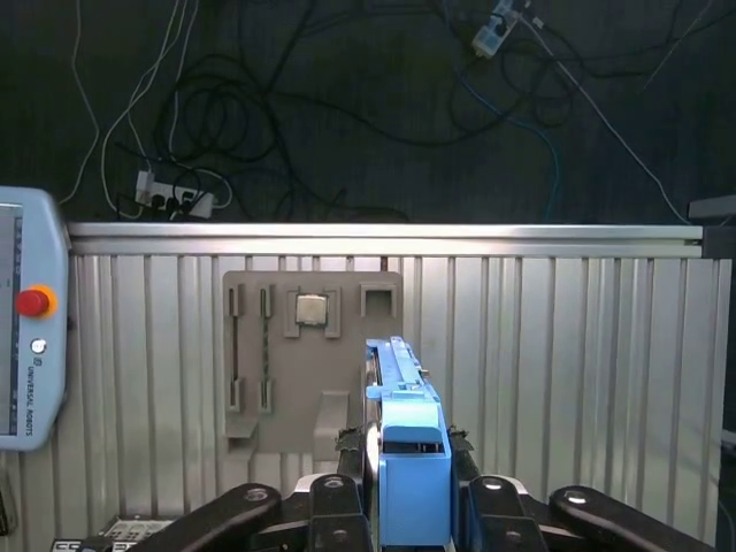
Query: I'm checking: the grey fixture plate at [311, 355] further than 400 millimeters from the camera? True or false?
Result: true
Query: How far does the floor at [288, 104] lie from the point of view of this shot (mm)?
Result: 1318 millimeters
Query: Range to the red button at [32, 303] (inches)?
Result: 18.9 inches
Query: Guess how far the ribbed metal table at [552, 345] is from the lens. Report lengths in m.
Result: 0.543 meters
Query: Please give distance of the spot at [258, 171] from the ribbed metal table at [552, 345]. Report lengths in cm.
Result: 104.1 centimeters
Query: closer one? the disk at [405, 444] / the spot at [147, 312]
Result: the disk at [405, 444]
